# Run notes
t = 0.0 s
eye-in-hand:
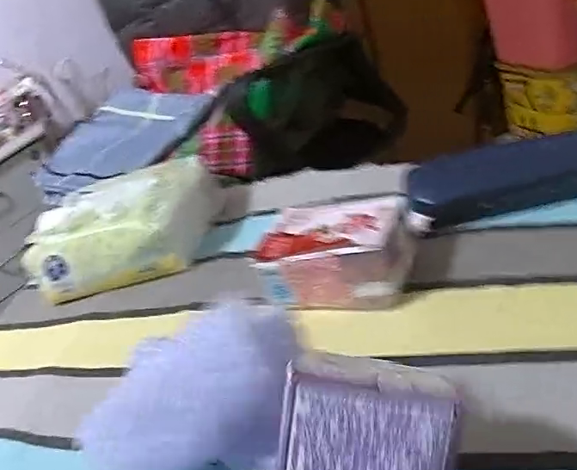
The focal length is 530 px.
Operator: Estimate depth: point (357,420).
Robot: 0.099m.
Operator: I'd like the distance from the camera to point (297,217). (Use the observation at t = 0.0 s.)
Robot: 0.286m.
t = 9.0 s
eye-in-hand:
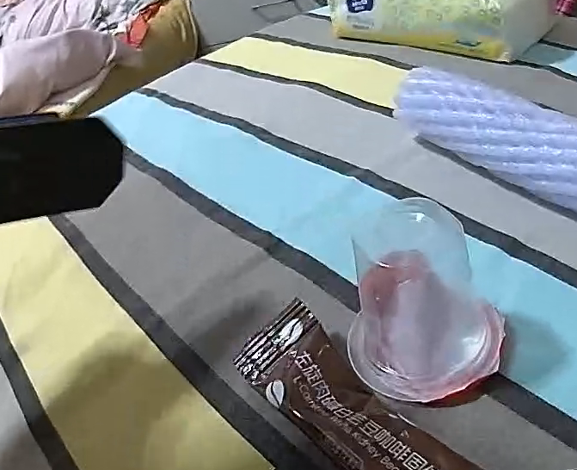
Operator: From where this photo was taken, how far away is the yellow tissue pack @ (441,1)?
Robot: 0.281m.
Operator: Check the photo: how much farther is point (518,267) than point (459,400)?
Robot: 0.032m.
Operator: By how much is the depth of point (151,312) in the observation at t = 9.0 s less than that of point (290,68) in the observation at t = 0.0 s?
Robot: 0.509m.
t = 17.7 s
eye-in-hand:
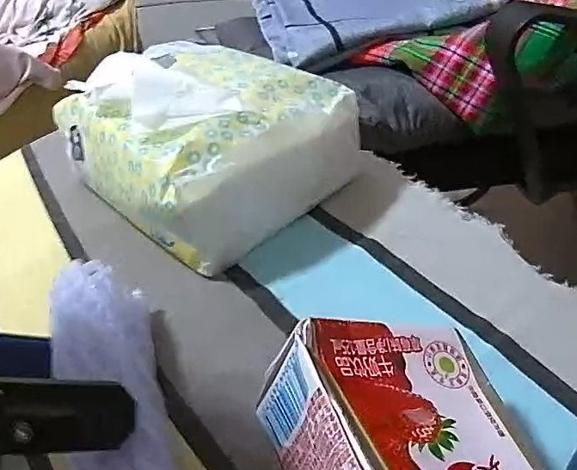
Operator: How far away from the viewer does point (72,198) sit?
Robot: 0.279m.
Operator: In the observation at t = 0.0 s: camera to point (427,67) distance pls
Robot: 0.967m.
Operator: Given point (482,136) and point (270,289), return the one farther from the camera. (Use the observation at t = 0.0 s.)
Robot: Point (482,136).
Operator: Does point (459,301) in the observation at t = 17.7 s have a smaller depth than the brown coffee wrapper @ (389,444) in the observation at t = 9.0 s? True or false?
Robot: False.
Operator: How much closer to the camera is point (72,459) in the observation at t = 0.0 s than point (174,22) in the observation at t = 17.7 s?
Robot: 0.812m.
